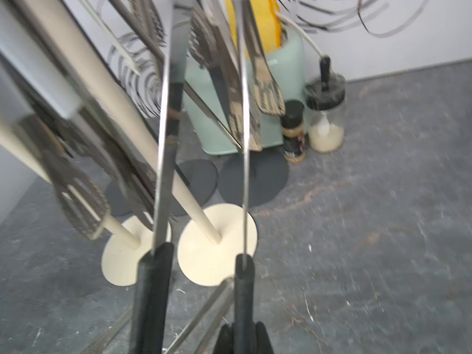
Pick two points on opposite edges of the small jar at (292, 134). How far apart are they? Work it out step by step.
Actual span ≈ 10.6 cm
Opposite edges: (291, 100), (294, 163)
Apparent span = √((294 − 291)² + (163 − 100)²) = 63 px
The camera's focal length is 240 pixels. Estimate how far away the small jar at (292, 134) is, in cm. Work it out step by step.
Distance from the camera = focal length × actual span / apparent span = 240 × 10.6 / 63 = 40.4 cm
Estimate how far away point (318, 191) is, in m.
0.406
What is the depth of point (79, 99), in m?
0.155
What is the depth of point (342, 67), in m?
0.557
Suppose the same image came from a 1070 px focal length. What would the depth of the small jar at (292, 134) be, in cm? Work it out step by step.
Distance from the camera = focal length × actual span / apparent span = 1070 × 10.6 / 63 = 180.0 cm
